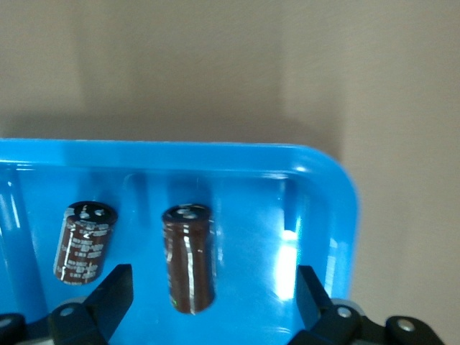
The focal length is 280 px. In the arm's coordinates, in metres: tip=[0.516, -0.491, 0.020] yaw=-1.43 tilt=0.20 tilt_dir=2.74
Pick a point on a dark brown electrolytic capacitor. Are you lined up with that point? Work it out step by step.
Dark brown electrolytic capacitor: pixel (189, 257)
Spot straight below the gripper: (220, 257)
Offset right in the image ~ -0.014 m
Offset up in the image ~ 0.017 m
Image right, in the arm's axes = (cos(yaw), sin(yaw)) = (cos(-1.43), sin(-1.43)) = (0.140, -0.990)
Image up, in the arm's axes = (-sin(yaw), cos(yaw)) = (0.990, 0.140)
Move = offset right * image right + offset up * image up = -0.014 * (0.140, -0.990) + 0.017 * (0.990, 0.140) = (0.015, 0.016) m
Goal = tip + move = (0.516, -0.491) + (0.015, 0.016) = (0.531, -0.475) m
Length of the move = sqrt(0.015**2 + 0.016**2) = 0.022 m
Lined up (within 0.02 m)? 0.022 >= 0.02, so no
